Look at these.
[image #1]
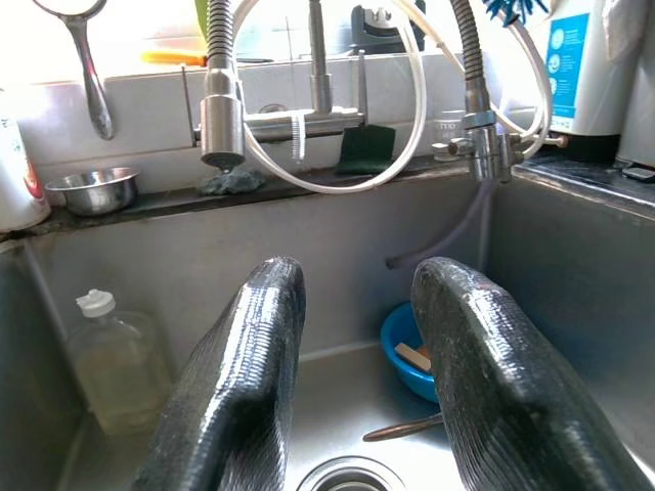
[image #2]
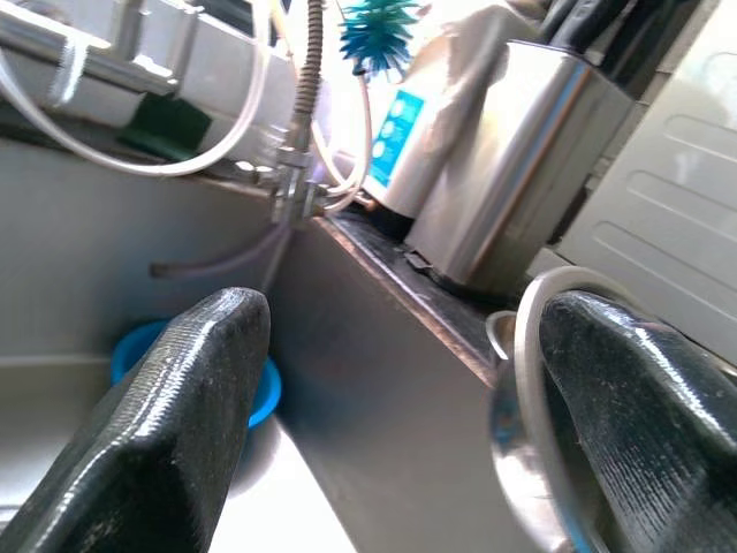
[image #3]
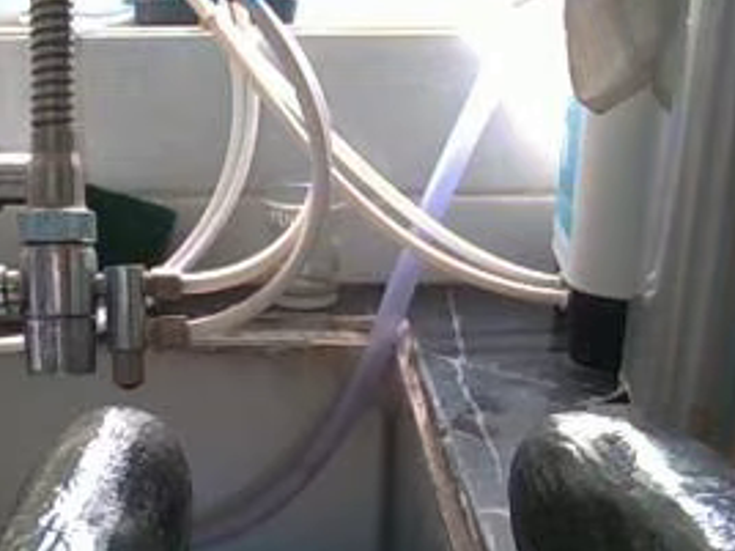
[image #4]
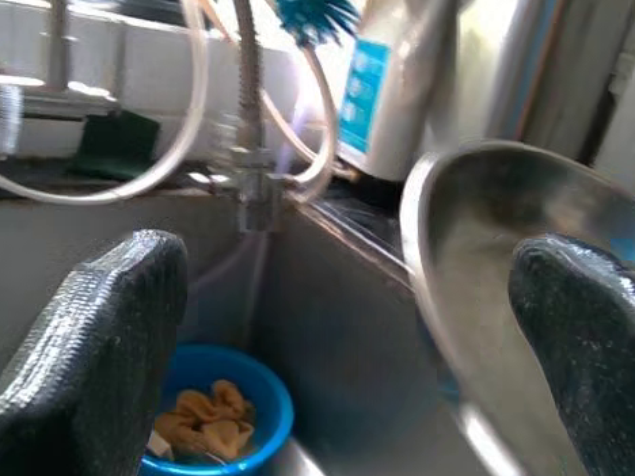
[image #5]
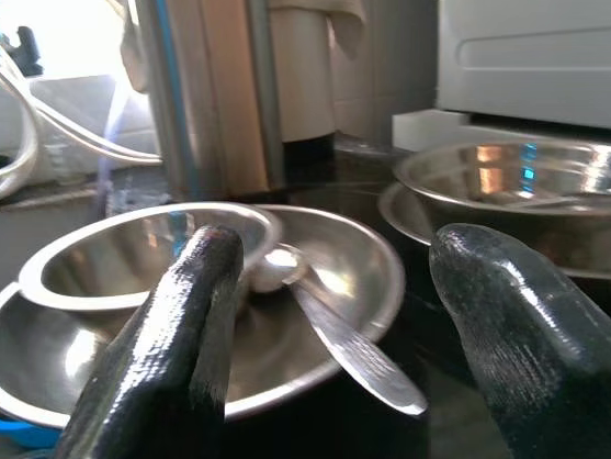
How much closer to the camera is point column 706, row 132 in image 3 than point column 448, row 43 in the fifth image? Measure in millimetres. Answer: 192 mm
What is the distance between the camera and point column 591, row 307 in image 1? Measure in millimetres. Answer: Around 390 mm
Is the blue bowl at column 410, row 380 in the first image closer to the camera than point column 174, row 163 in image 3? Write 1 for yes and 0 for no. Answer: 1
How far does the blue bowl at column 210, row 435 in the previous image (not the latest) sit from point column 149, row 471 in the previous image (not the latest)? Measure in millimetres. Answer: Around 79 mm
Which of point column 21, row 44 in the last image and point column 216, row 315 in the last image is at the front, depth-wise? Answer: Point column 216, row 315 in the last image
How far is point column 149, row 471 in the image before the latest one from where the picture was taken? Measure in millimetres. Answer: Around 432 mm
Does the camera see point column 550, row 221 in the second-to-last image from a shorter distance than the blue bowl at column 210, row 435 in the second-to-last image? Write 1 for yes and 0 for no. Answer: 1
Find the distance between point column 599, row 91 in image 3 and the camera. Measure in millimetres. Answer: Around 400 mm
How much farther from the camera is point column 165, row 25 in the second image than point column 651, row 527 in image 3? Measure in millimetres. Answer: 316 mm
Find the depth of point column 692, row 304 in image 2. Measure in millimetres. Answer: Around 586 mm
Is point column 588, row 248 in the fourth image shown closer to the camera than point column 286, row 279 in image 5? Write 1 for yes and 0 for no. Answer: 1
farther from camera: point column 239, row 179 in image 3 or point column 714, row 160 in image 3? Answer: Point column 239, row 179 in image 3
